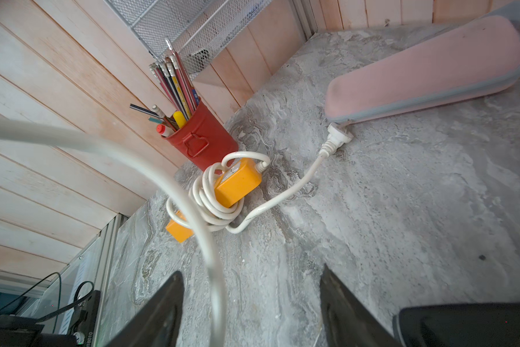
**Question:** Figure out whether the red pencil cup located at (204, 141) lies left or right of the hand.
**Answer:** left

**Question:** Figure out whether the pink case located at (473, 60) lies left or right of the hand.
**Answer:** right

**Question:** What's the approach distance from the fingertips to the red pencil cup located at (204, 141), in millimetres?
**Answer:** around 259mm

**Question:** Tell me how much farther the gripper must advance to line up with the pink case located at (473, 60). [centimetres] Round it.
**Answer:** around 15cm

